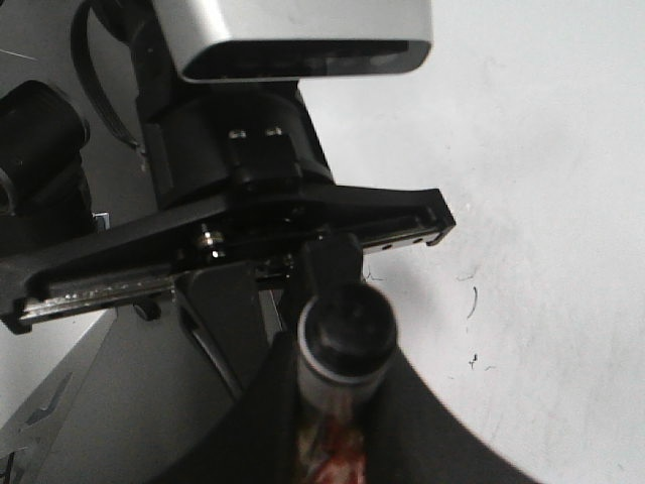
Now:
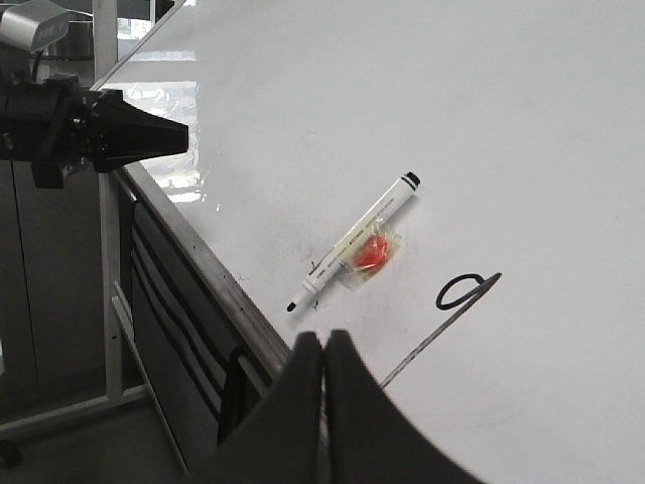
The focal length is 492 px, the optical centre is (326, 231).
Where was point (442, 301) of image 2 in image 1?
out of view
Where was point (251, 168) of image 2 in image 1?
[401, 108]
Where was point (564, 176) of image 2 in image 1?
out of view
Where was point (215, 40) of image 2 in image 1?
out of view
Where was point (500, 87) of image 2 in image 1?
out of view
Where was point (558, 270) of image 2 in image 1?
out of view
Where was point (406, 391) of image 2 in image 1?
out of view
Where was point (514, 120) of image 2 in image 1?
out of view
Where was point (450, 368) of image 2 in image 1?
out of view
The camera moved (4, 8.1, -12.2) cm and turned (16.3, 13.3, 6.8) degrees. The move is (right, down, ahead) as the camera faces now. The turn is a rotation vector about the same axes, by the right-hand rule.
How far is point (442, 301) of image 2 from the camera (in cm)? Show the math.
Same point in image 1: out of view, so can't triangulate
Depth by eye ≈ 32.8 cm
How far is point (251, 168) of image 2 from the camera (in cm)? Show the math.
Same point in image 1: (401, 108)
Lens distortion: small
Corrected for the turn = (401, 108) rotated by (-16.3, -13.3, -6.8) degrees = (279, 250)
Parallax in y = 250 − 168 = 82 px
Pixels from centre = 250 − 231 = 19 px
Depth = (focal length × move down − pixels from centre × move ahead) ÷ parallax = (492 × 8.1 − 19 × (-12.2)) ÷ 82 = (3985.2 − (-231.8)) ÷ 82 = 4217 ÷ 82 = 51.4 cm
